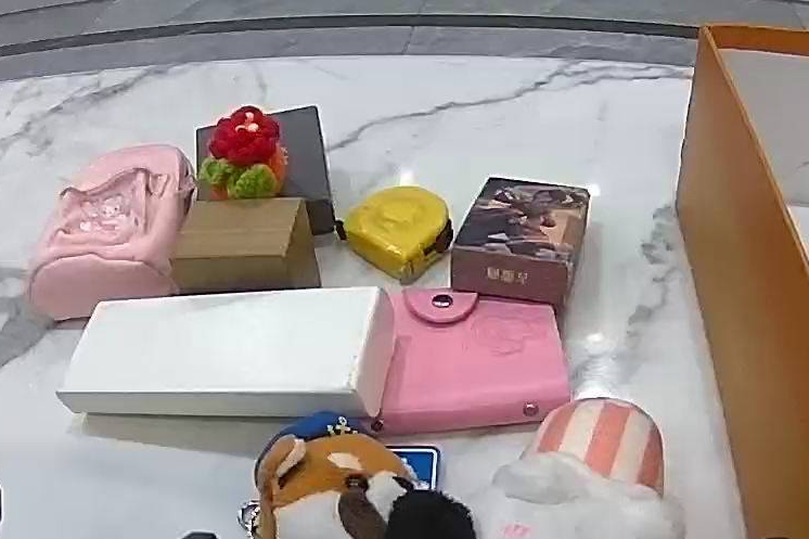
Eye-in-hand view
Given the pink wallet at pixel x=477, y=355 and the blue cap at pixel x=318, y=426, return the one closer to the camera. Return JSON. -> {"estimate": "blue cap"}
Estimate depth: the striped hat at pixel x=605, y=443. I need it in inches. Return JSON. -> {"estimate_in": 11.0}
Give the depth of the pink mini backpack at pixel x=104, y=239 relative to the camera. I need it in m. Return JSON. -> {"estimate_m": 0.389}
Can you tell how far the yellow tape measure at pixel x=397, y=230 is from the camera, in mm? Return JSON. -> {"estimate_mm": 418}
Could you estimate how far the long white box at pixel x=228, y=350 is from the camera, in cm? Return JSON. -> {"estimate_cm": 33.6}
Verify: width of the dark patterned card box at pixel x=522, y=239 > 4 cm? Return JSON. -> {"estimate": true}
